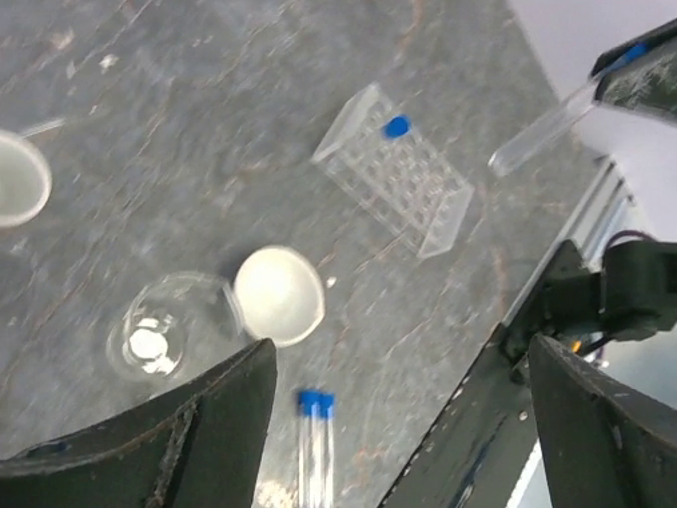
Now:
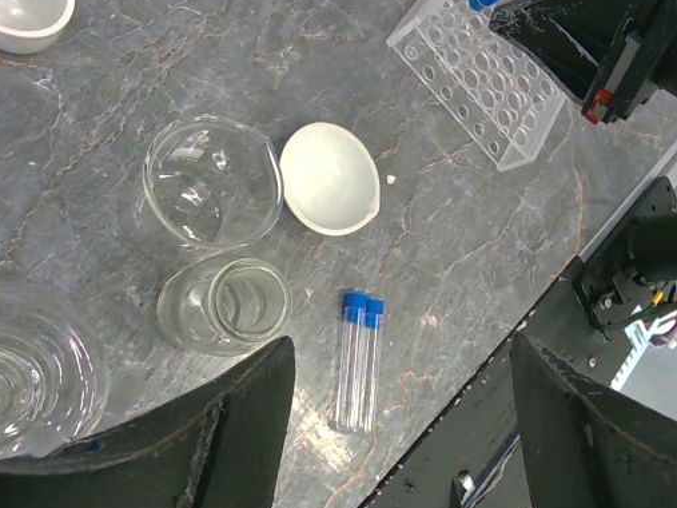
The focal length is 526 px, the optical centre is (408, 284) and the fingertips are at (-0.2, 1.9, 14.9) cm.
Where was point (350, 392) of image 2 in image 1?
[310, 480]
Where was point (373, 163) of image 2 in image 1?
[315, 274]
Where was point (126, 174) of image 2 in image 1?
[97, 317]
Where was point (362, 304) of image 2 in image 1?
[315, 399]
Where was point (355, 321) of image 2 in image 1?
[310, 415]
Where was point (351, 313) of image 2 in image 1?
[306, 408]
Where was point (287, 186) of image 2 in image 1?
[243, 308]
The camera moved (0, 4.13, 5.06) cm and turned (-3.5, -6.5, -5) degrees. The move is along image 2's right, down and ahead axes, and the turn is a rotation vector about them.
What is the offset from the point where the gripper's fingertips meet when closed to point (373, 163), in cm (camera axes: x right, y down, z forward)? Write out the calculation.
Same point in image 1: (315, 274)
Lens distortion: small
With the camera's turn undone = (315, 274) rotated by (3.5, 6.5, 5) degrees = (378, 237)
Shift in y = 237 − 163 = 74 px
Pixels from centre = 237 − 284 = -47 px
Depth = (focal length × move down − pixels from centre × move ahead) / shift = (526 × 4.13 − (-47) × 5.06) / 74 = (2172.38 − (-237.82)) / 74 = 2410.2 / 74 = 32.6 cm
Right of the camera = (x − centre x) × depth / focal length = (373 − 408) × 32.6 / 526 = -2.2 cm
Down from the camera = (y − centre y) × depth / focal length = (163 − 284) × 32.6 / 526 = -7.5 cm
Offset = (right, down, depth) − fingertips = (-2.2, -7.5, 32.6) − (-0.2, 1.9, 14.9) = (-2.0, -9.4, 17.7) cm
Between the fingers? no
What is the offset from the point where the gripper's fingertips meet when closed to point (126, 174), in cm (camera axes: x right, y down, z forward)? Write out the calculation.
Same point in image 1: (97, 317)
Lens distortion: small
With the camera's turn undone = (97, 317) rotated by (3.5, 6.5, 5) degrees = (173, 261)
Shift in y = 261 − 174 = 87 px
Pixels from centre = 261 − 284 = -23 px
Depth = (focal length × move down − pixels from centre × move ahead) / shift = (526 × 4.13 − (-23) × 5.06) / 87 = (2172.38 − (-116.38)) / 87 = 2288.76 / 87 = 26.3 cm
Right of the camera ≈ -14.3 cm
Down from the camera ≈ -5.6 cm
Offset = (right, down, depth) − fingertips = (-14.3, -5.6, 26.3) − (-0.2, 1.9, 14.9) = (-14.1, -7.5, 11.4) cm
Between the fingers? no
